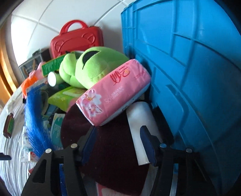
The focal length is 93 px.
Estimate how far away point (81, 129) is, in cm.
14.7
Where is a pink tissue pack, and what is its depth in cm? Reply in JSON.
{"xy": [114, 90], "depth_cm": 13.0}
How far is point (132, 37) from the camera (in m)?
0.171
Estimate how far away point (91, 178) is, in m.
0.106
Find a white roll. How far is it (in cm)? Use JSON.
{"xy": [140, 117], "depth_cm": 13.9}
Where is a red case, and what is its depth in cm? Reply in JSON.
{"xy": [76, 40], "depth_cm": 35.0}
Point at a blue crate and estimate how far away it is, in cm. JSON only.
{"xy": [188, 67], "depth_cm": 5.5}
